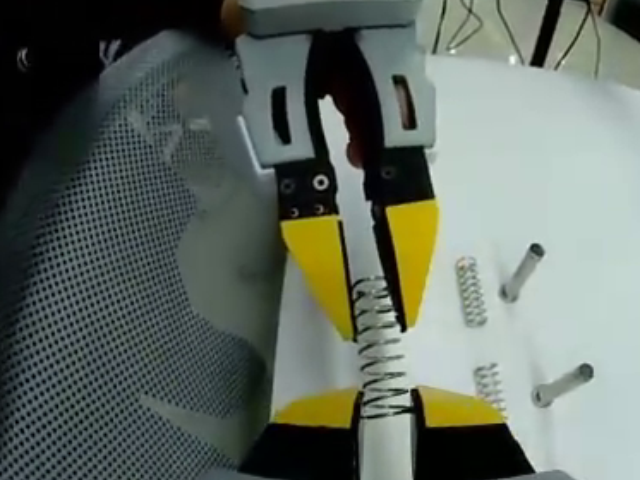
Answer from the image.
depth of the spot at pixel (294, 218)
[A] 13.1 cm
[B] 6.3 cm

[A] 13.1 cm

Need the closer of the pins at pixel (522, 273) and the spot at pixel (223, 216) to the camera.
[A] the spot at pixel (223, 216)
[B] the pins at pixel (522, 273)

[B] the pins at pixel (522, 273)

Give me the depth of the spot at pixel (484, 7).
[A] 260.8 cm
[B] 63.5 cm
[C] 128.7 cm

[A] 260.8 cm

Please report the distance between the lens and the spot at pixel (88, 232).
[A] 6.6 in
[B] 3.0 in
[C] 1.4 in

[A] 6.6 in

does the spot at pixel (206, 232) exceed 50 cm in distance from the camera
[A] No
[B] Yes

[A] No

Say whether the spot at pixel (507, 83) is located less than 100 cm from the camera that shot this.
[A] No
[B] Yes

[B] Yes

